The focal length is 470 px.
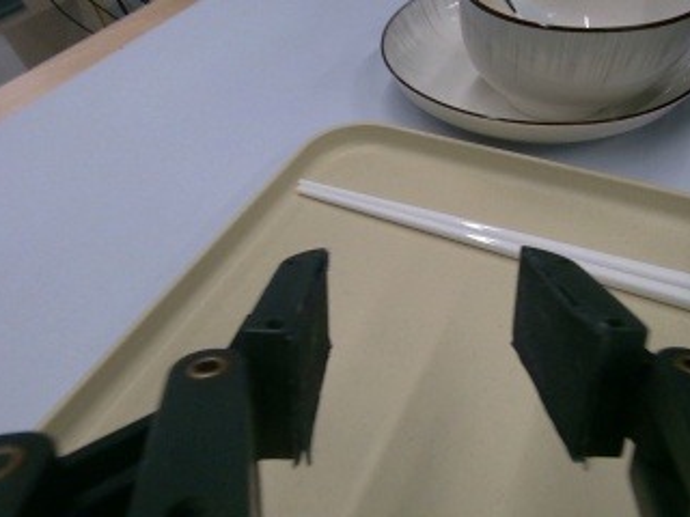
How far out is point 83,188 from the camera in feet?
0.867

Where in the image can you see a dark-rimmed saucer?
[425, 80]

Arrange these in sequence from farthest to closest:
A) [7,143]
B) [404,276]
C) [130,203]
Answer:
[7,143]
[130,203]
[404,276]

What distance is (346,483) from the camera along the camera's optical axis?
5.81 inches

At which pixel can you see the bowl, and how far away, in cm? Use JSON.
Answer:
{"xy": [568, 65], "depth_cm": 18.9}

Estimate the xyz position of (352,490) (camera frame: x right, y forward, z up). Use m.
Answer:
(0.003, 0.146, -0.073)

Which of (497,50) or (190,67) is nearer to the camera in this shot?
(497,50)

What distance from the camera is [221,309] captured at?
0.646ft

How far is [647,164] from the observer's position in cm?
21.8

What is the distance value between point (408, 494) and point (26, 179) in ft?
0.875

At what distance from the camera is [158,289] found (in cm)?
21.1

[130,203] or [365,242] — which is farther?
[130,203]

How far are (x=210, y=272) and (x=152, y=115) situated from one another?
0.496 ft

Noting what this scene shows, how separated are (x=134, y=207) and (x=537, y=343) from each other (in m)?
0.220

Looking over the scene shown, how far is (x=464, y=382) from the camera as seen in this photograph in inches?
6.39

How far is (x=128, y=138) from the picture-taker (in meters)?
0.289

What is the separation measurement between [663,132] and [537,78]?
8.7cm

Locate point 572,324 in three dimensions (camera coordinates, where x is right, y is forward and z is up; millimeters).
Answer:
(39, 77, -11)

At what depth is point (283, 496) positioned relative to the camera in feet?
0.485
